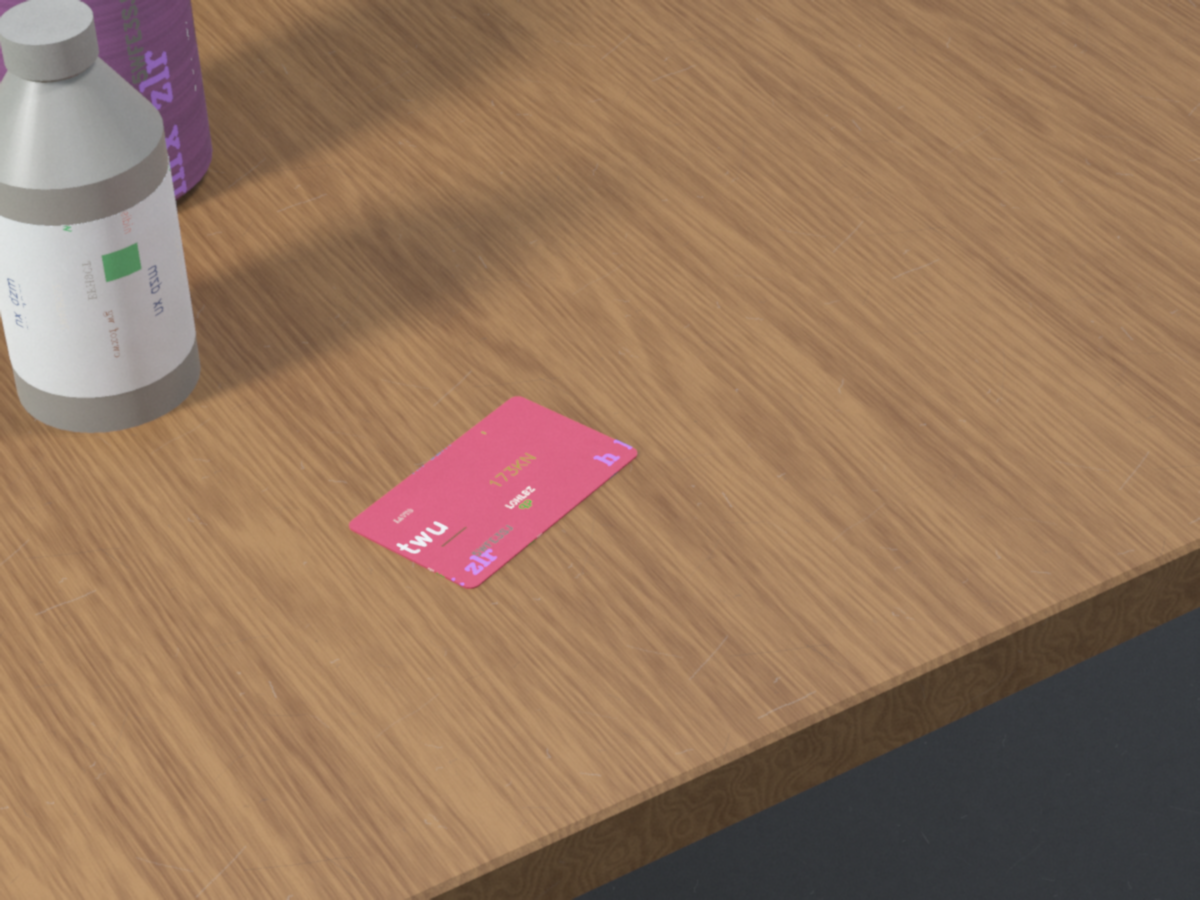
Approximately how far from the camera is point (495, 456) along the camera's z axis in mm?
984

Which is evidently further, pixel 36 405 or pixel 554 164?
pixel 554 164

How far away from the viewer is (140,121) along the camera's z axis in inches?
37.80

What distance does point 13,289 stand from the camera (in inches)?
38.49

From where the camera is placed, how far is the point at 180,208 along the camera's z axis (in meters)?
1.111

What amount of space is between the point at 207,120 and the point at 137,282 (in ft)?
0.526

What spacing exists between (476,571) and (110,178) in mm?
171

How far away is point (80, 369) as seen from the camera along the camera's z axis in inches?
38.91

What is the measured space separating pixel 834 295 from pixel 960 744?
1.145 m

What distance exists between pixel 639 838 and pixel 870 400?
203mm

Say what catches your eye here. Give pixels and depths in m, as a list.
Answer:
- card (493, 491): 0.970 m

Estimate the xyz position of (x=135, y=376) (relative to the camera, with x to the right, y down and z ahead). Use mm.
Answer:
(-155, -25, 995)

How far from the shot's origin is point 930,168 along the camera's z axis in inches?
43.75

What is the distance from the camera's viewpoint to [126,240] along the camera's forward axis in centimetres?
96.5

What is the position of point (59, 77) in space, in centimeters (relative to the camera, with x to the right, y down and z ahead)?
(-17.0, -11.7, 93.9)

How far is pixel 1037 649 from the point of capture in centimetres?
92.1

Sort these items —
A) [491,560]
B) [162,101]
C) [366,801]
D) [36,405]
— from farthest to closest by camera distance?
[162,101] > [36,405] > [491,560] > [366,801]

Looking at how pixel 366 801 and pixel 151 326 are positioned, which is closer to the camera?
pixel 366 801
